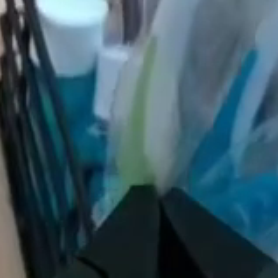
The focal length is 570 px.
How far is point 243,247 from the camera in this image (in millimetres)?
80

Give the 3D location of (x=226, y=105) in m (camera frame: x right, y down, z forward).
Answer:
(0.017, -0.007, 0.115)

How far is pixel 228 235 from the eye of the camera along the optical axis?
0.276 ft

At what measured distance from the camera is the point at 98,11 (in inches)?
6.65

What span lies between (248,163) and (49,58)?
77mm

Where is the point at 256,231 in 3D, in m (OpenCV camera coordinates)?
(0.022, 0.018, 0.113)

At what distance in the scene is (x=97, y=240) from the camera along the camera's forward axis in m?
0.081

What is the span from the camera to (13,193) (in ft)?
0.781

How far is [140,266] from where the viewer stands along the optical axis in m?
0.073

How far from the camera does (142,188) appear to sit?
0.348 ft

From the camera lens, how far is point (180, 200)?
0.099 meters

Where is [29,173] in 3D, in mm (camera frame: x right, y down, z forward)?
(-43, 13, 218)

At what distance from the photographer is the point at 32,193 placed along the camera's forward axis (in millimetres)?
218
